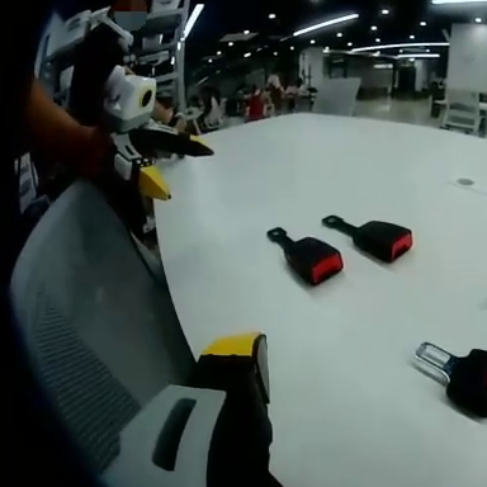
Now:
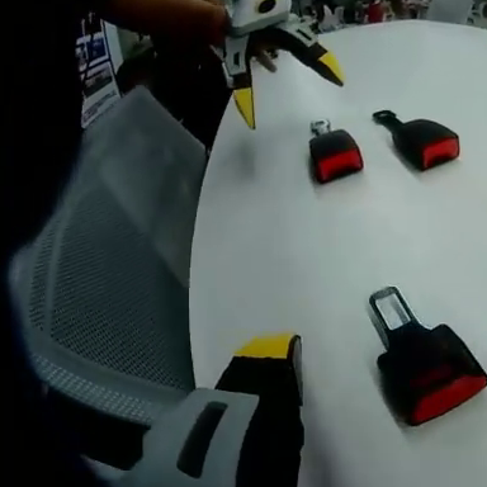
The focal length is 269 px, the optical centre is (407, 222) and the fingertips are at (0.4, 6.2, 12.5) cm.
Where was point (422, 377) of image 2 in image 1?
[484, 379]
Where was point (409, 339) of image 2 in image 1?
[459, 364]
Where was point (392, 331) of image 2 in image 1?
[446, 365]
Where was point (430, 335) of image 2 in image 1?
[470, 357]
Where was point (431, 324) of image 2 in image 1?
[464, 352]
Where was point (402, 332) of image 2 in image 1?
[454, 362]
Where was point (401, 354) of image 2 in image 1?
[463, 373]
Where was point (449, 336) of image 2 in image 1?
[480, 353]
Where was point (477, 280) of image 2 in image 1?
[469, 322]
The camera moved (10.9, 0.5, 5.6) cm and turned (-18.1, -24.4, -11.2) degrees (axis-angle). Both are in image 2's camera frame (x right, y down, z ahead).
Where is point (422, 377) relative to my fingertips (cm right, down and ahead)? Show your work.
Same point in image 1: (484, 379)
Lens distortion: noticeable, but triangulation still works here
Without the rotation = (484, 379) rotated by (18.1, 24.4, 11.2) degrees = (582, 323)
Disparity in x = 582 − 422 = 160 px
Pixels from centre = 582 − 407 = 175 px
Depth = (focal length × move right − pixels from centre × move ahead) ÷ disparity = (269 × 10.9 − 175 × 5.6) ÷ 160 = (2932.1 − 980) ÷ 160 = 1952.1 ÷ 160 = 12.2 cm
Right of the camera ≈ 0.8 cm
Down from the camera ≈ 8.0 cm
Offset = (right, down, depth) − fingertips = (0.8, 8.0, 12.2) − (0.4, 6.2, 12.5) = (0.4, 1.8, -0.3) cm
Between the fingers? no
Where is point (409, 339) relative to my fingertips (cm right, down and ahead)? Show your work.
Same point in image 1: (459, 364)
Lens distortion: noticeable, but triangulation still works here
Without the rotation = (459, 364) rotated by (18.1, 24.4, 11.2) degrees = (558, 300)
Disparity in x = 558 − 409 = 149 px
Pixels from centre = 558 − 407 = 151 px
Depth = (focal length × move right − pixels from centre × move ahead) ÷ disparity = (269 × 10.9 − 151 × 5.6) ÷ 149 = (2932.1 − 845.6) ÷ 149 = 2086.5 ÷ 149 = 14.0 cm
Right of the camera ≈ 0.1 cm
Down from the camera ≈ 6.5 cm
Offset = (right, down, depth) − fingertips = (0.1, 6.5, 14.0) − (0.4, 6.2, 12.5) = (-0.3, 0.3, 1.5) cm
Between the fingers? maybe
